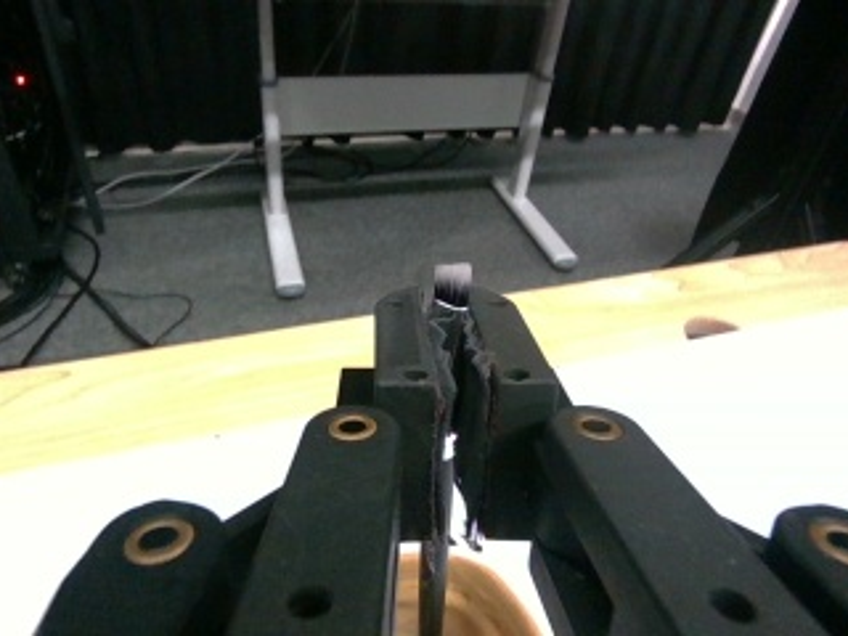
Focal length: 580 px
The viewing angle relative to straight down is 51 deg.
